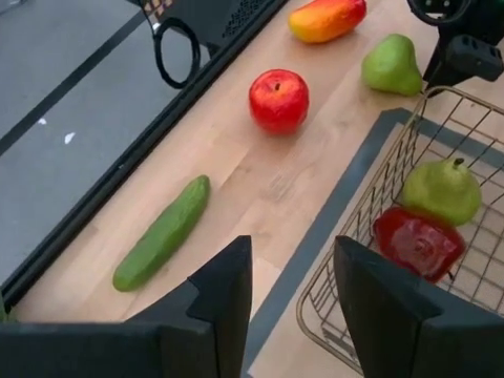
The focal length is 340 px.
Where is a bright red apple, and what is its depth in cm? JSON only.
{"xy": [278, 102], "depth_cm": 40.9}
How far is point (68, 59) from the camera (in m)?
1.67
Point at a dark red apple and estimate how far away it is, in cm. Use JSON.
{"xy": [418, 242], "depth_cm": 33.8}
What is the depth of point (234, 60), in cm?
52.6
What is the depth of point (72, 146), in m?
1.47
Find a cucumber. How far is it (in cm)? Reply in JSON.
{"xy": [163, 233], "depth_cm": 39.2}
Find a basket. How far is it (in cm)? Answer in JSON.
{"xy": [497, 244], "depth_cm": 40.0}
